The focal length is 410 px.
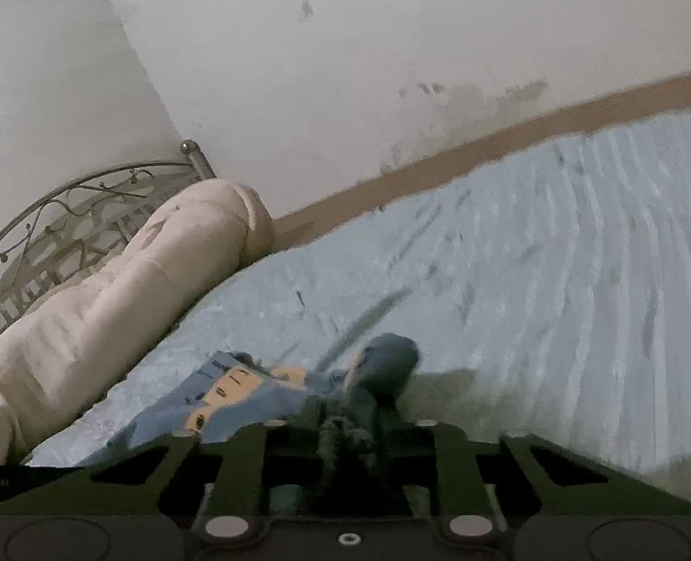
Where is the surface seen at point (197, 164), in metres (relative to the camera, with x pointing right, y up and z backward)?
(-0.724, 0.579, -1.906)

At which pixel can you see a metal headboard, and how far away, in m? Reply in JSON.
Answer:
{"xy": [56, 224], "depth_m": 1.375}

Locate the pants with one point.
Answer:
[234,391]

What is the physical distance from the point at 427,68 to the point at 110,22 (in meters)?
1.73

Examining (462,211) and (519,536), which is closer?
(519,536)

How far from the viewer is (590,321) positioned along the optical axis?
173mm

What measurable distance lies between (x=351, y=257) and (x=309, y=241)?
1.961ft

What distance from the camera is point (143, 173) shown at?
5.619ft

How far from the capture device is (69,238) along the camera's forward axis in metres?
1.42

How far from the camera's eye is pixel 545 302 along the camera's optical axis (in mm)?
208

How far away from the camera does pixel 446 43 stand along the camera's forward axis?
1150mm

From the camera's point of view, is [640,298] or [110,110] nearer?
[640,298]

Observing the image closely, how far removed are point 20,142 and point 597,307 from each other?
1.94 meters

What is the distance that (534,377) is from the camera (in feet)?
0.54

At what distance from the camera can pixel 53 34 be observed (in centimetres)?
140.3

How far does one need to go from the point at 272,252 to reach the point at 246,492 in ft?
3.74

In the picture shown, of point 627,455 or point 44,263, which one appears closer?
point 627,455

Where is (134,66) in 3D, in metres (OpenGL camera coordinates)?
(-1.092, 1.131, -1.755)

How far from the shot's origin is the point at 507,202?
366mm
